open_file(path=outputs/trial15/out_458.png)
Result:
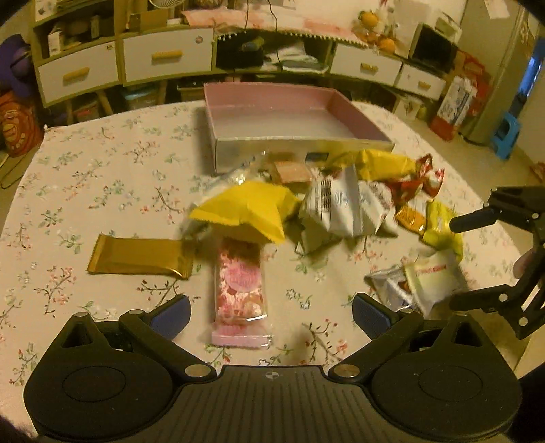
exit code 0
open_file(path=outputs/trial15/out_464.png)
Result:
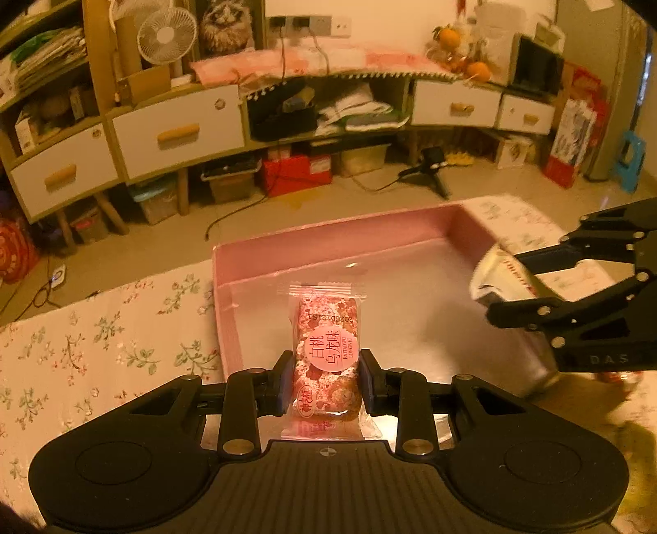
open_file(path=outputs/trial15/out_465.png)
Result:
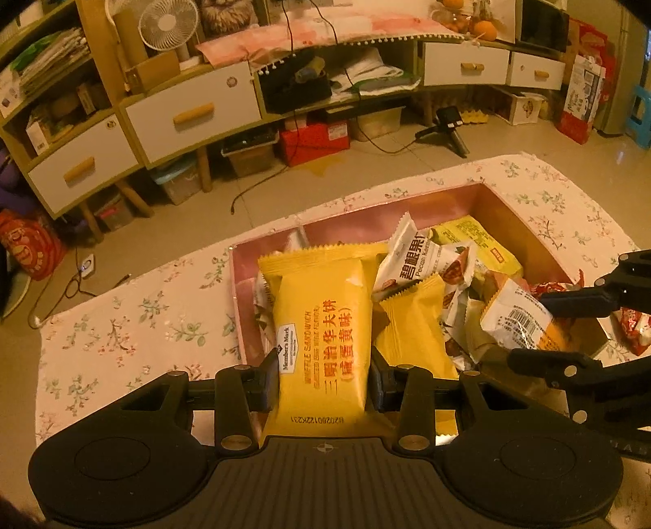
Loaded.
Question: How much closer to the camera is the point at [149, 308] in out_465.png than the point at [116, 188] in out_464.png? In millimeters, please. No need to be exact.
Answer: 491

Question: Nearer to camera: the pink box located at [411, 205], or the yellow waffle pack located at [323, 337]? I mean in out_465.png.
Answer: yellow waffle pack

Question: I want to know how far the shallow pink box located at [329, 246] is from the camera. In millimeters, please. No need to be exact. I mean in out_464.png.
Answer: 279

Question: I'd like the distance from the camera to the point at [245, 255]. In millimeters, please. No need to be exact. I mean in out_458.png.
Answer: 200

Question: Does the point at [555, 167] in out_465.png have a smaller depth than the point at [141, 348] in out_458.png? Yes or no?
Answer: No

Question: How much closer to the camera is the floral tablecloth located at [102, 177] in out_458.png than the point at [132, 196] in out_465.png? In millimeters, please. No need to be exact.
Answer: 552

